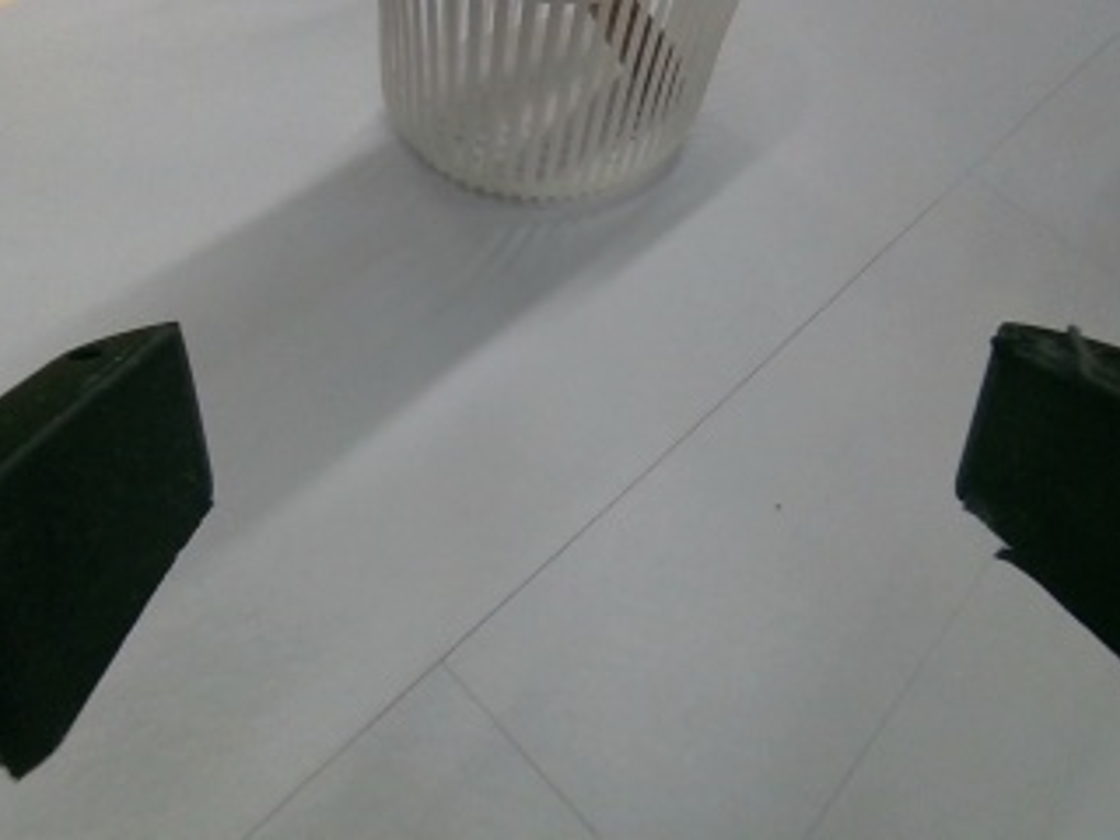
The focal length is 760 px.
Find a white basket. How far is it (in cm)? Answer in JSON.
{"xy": [544, 89], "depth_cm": 23.6}
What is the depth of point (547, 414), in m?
0.235
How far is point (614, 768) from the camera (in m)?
0.186
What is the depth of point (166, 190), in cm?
25.7
